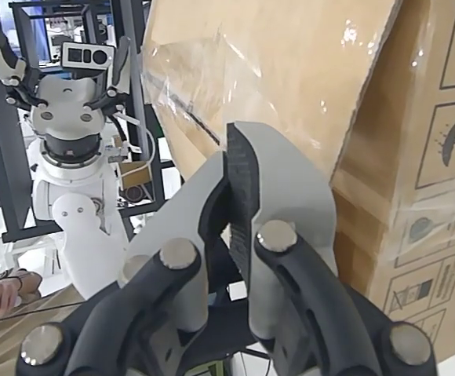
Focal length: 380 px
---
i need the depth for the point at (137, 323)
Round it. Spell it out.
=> three inches
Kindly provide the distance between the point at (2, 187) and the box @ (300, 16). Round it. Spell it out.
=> thirty-three inches
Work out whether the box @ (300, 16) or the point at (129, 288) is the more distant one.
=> the box @ (300, 16)
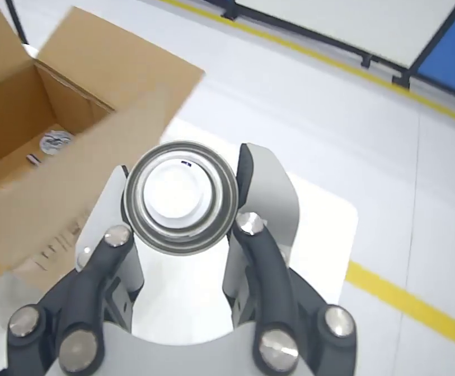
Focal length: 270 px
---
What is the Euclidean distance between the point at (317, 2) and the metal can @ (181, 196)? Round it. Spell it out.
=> ninety-eight inches
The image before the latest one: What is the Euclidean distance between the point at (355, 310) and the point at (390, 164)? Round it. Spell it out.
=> three inches
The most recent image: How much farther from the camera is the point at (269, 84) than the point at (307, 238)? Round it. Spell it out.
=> fifty-one inches
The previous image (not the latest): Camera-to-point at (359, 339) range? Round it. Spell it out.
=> three inches
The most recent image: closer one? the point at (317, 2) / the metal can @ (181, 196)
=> the metal can @ (181, 196)
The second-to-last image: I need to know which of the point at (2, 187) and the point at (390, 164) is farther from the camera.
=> the point at (2, 187)
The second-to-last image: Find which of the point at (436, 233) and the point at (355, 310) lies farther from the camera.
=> the point at (436, 233)
